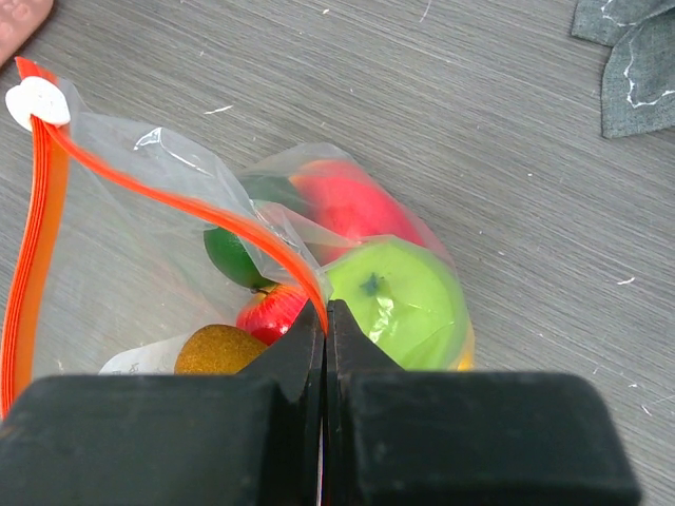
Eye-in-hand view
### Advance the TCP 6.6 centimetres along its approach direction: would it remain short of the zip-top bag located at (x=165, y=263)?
yes

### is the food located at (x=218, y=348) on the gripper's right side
no

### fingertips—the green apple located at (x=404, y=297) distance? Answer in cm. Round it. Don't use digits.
eight centimetres

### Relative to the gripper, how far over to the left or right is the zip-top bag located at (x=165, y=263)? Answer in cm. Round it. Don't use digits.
left thirteen centimetres

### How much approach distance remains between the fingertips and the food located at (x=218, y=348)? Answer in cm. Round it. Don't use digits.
one centimetre

